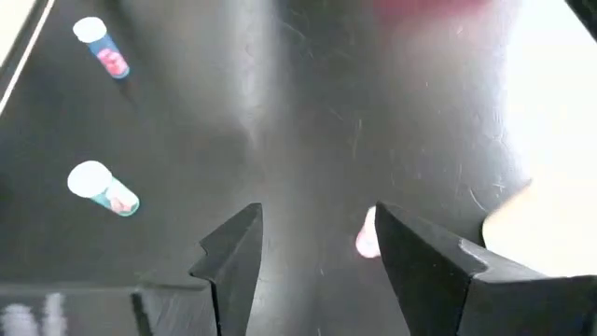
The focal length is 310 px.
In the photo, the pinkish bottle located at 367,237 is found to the right of the gripper.
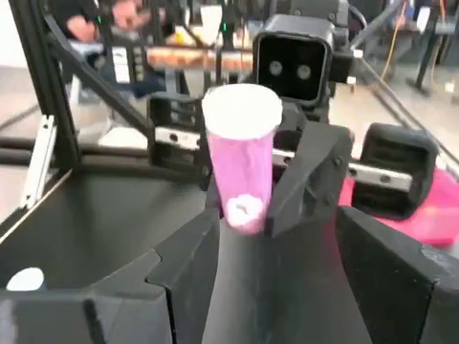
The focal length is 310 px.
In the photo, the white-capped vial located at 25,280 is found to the left of the gripper.
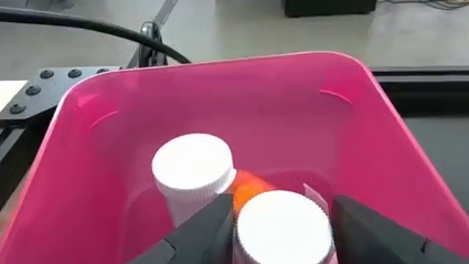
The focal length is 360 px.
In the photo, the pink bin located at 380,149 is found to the right of the gripper.
